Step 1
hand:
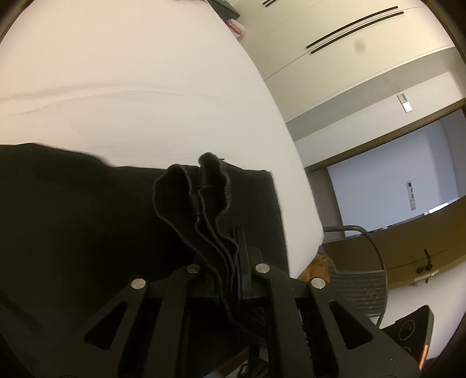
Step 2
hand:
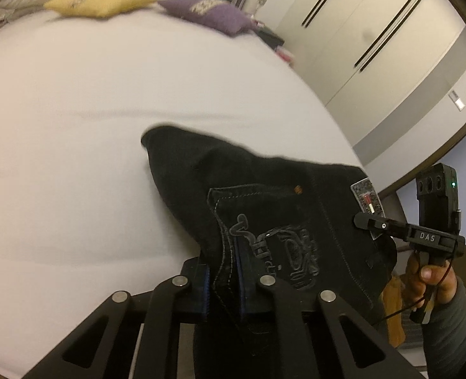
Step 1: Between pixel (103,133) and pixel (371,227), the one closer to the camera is pixel (103,133).
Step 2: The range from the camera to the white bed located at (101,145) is 0.18 m.
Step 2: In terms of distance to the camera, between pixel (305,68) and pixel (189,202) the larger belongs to pixel (305,68).
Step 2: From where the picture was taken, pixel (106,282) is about 0.12 m away.
